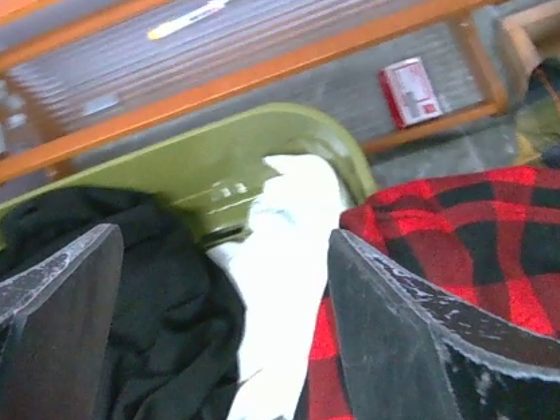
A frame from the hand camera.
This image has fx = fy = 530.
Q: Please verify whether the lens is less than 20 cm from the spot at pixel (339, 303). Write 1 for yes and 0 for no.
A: 1
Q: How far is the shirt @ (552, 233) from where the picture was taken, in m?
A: about 0.39 m
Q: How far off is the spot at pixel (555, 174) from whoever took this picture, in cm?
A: about 39 cm
